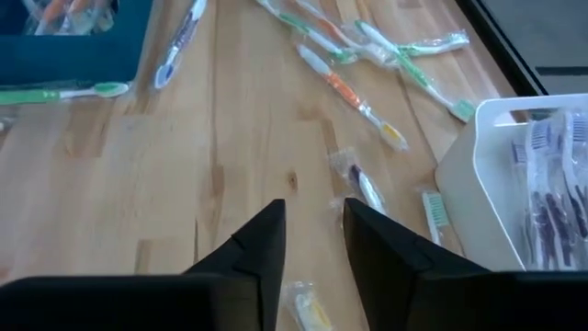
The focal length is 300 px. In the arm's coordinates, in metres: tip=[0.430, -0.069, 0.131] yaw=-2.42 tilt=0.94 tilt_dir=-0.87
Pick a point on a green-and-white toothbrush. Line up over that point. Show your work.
Green-and-white toothbrush: at (105, 90)
Spot straight below the gripper: (301, 288)
Offset right in the image: about -0.196 m
Offset up in the image: about 0.181 m
Image right, in the arm's axes = (cos(yaw), sin(yaw)) = (cos(-2.42), sin(-2.42)) = (-0.751, -0.661)
Image up, in the arm's axes = (-sin(yaw), cos(yaw)) = (0.661, -0.751)
Move = offset right * image right + offset up * image up = -0.196 * (-0.751, -0.661) + 0.181 * (0.661, -0.751) = (0.267, -0.006) m
Target = tip + move = (0.430, -0.069) + (0.267, -0.006) = (0.697, -0.075) m
Distance to move = sqrt(0.267^2 + (-0.006)^2) = 0.267 m
Lined up already (within 0.02 m)? 0.267 >= 0.02, so no
